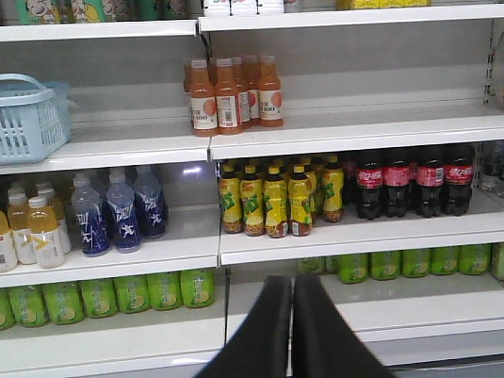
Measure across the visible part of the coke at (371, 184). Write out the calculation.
Physical span ≈ 7.3 cm
Opposite edges: (357, 184), (382, 184)
Span in pixels = 382 - 357 = 25 px
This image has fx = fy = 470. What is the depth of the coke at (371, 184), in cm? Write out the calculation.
Distance = focal length * physical span / span in pixels = 470 * 7.3 / 25 = 137.2 cm
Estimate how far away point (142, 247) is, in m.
1.323
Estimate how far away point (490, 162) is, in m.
1.580
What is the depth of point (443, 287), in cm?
150.9
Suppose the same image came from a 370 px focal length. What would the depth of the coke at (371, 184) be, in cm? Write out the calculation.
Distance = focal length * physical span / span in pixels = 370 * 7.3 / 25 = 108.0 cm
